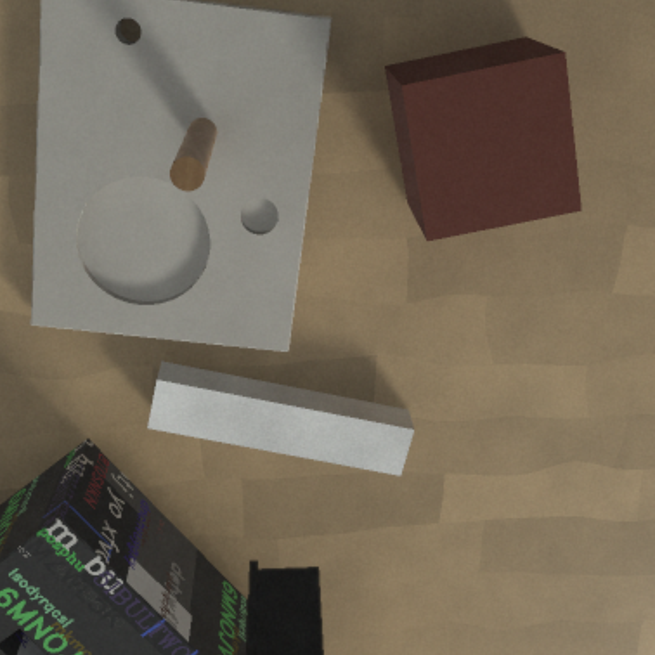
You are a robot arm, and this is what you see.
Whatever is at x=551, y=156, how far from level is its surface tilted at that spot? 0°
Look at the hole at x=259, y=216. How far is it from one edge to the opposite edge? 1.1 centimeters
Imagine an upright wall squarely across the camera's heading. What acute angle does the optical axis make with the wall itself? 21°
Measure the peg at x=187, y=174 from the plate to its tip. 5.4 centimeters
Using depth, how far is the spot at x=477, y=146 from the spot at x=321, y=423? 10.2 centimeters
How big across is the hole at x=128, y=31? 0.7 centimeters
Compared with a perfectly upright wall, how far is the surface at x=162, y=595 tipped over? 0°
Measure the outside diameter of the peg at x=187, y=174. 0.8 centimeters
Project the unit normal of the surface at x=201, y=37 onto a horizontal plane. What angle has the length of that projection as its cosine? 90°
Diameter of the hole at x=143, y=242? 3.9 centimeters
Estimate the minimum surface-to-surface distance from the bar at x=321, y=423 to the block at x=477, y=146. 6.6 centimeters
